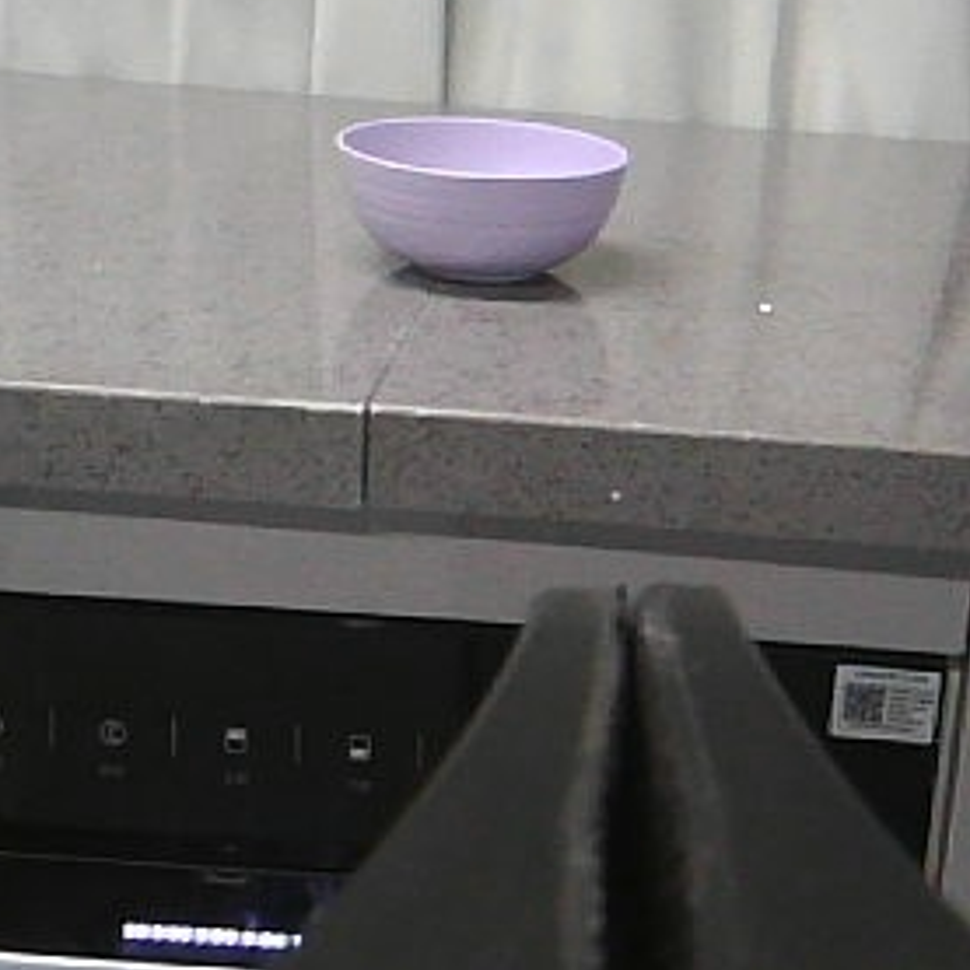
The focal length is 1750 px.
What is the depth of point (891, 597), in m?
0.66
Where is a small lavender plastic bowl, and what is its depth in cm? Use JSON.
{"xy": [477, 197], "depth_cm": 74.2}
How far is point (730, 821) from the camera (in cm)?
8.7
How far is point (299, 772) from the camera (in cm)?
68.4
